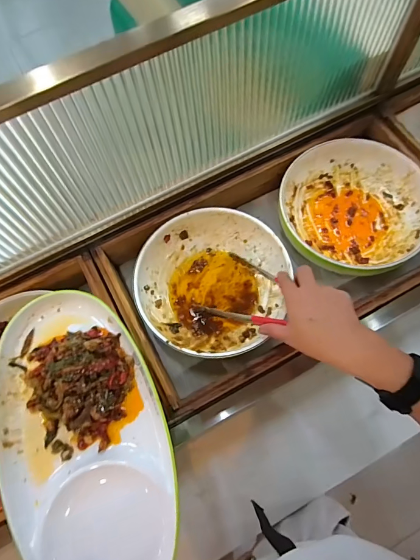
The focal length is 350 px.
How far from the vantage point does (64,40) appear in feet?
7.30

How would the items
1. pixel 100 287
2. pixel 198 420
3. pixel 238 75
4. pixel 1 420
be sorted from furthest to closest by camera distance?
pixel 238 75 > pixel 198 420 > pixel 100 287 > pixel 1 420

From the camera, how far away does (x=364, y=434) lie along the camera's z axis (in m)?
0.61

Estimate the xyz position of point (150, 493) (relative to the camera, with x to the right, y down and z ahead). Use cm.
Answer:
(-6.8, 24.5, 38.2)

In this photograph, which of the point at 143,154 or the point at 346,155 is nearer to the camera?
the point at 346,155

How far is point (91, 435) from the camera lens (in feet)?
1.35

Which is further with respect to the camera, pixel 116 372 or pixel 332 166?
pixel 332 166

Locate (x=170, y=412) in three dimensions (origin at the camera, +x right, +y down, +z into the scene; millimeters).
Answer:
(-53, 182, 463)

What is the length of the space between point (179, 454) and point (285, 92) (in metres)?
0.80

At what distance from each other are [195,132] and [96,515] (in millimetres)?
771

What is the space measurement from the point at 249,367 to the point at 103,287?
0.838ft

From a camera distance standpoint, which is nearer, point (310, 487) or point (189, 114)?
point (310, 487)

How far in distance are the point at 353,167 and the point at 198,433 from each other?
56.7 centimetres

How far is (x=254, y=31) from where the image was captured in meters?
0.68

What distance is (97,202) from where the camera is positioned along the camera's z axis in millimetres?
922

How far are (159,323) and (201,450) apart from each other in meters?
0.25

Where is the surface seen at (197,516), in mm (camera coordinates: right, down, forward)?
(-21, 414, 580)

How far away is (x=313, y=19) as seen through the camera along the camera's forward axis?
27.27 inches

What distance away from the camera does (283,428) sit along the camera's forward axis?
2.053 ft

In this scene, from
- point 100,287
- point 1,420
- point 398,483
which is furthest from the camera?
point 398,483

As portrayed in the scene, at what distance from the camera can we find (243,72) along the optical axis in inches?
29.28

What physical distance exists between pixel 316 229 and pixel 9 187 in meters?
0.67

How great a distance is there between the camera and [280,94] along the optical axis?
823 mm
